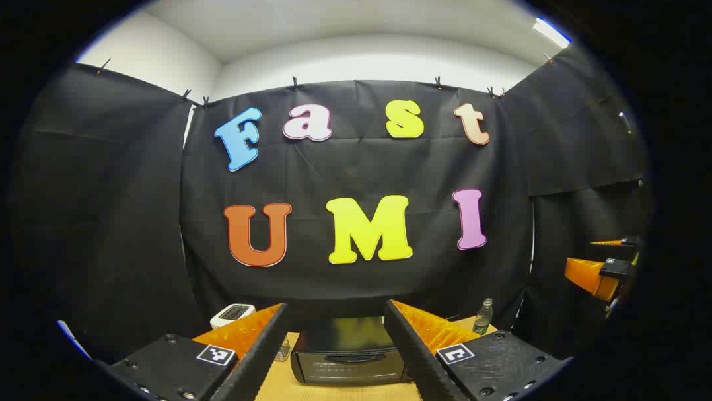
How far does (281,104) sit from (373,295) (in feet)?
3.363

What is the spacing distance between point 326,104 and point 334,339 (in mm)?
997

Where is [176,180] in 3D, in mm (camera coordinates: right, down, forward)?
(-791, -120, 685)

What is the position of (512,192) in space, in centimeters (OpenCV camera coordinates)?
(75.4, -5.8, 80.6)

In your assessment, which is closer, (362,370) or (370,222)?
(362,370)

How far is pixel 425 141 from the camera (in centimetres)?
86.6

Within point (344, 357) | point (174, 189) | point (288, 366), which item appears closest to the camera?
point (344, 357)

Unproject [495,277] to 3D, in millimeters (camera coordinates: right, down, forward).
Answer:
(657, 382, 758)

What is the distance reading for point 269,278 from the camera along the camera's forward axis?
71.6cm

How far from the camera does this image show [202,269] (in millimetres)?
689

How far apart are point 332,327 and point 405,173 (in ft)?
2.252

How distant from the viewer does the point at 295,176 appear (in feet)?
2.647

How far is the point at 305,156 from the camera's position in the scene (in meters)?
0.817

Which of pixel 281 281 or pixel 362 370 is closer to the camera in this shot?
pixel 362 370

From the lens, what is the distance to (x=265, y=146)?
0.817 meters

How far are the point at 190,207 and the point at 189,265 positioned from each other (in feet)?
0.984

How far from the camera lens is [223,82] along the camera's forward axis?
980 millimetres

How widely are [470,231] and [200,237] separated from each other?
115.2 centimetres

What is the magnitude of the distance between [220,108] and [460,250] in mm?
1376

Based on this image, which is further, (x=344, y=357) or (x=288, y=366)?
(x=288, y=366)

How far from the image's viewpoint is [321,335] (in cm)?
41.8

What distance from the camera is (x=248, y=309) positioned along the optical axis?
0.575 m

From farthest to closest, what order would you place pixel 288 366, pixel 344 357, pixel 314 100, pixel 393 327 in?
pixel 314 100, pixel 288 366, pixel 344 357, pixel 393 327
